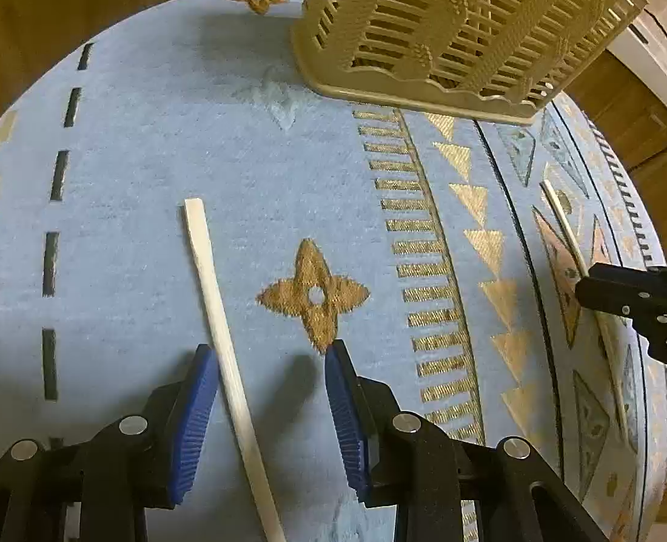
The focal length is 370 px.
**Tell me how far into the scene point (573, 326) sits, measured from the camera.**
188 mm.

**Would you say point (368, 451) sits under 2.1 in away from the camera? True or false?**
False.

